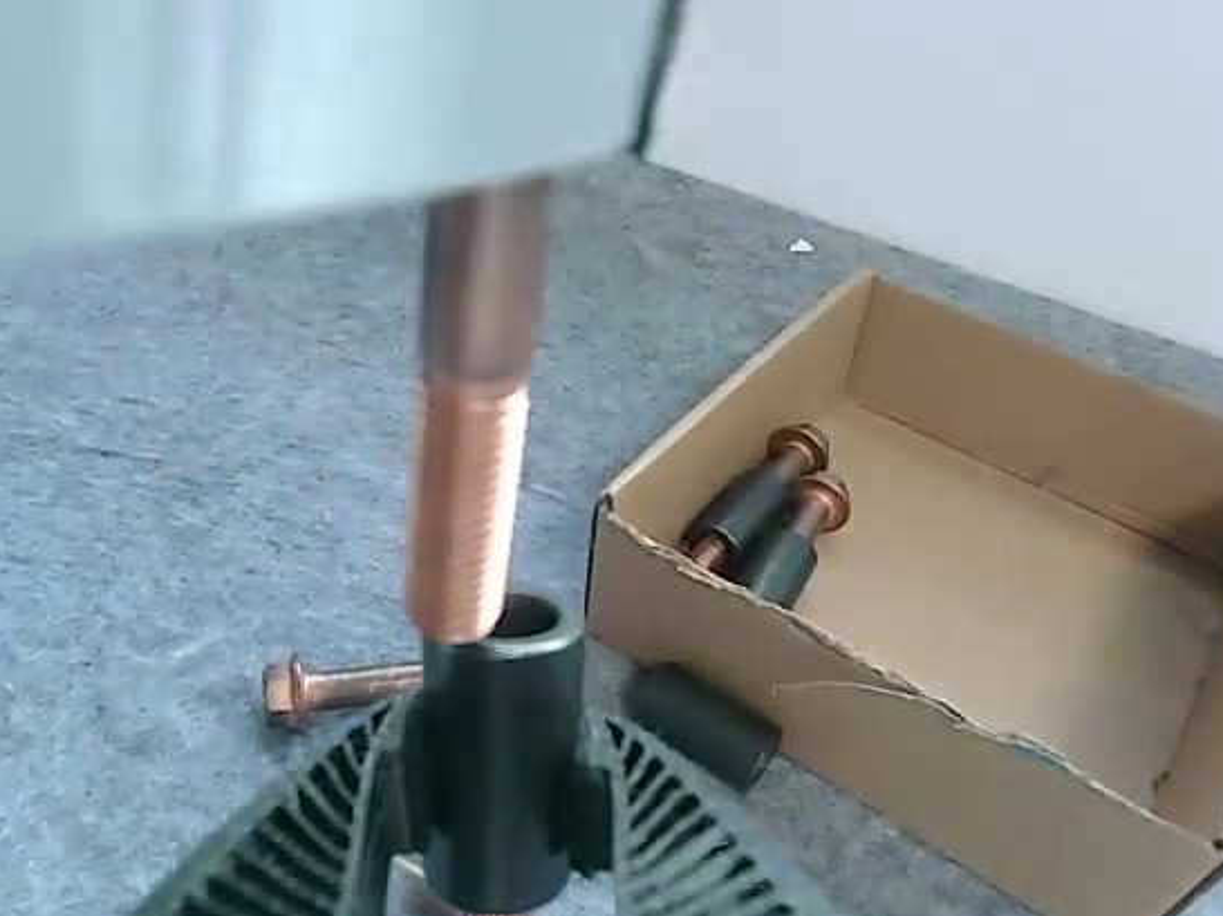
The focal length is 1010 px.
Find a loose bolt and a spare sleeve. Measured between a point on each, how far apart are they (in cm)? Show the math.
Loose bolt: pixel (337, 684), depth ~ 25.8 cm
Spare sleeve: pixel (702, 722), depth ~ 25.5 cm
Difference in the image plane ~ 9.3 cm
Depth difference = 25.8 - 25.5 = 0.3 cm
Total distance = sqrt(difference in the image plane**2 + depth difference**2) = sqrt(9.3**2 + 0.3**2) = 9.3 cm
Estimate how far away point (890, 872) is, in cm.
24.5
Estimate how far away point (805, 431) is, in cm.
32.9
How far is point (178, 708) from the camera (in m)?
0.262
